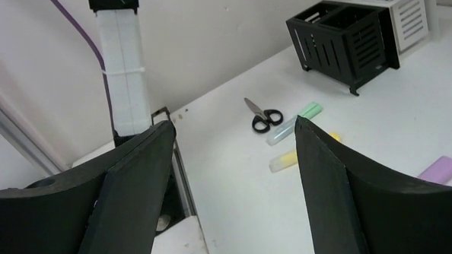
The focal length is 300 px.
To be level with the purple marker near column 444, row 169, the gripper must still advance 7.1 centimeters.
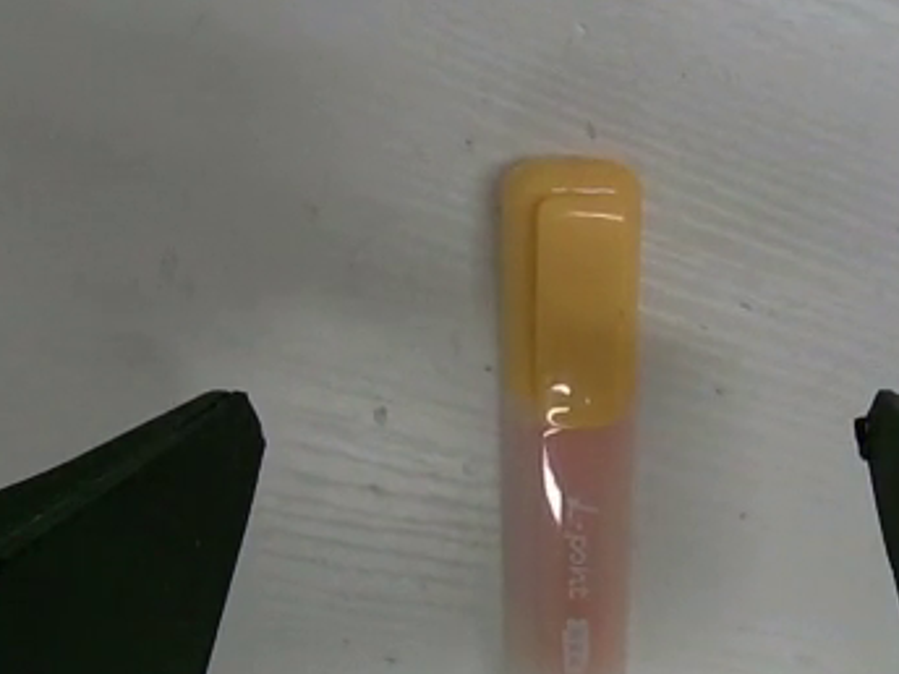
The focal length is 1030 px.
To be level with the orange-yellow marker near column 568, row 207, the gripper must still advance 3.5 centimeters.
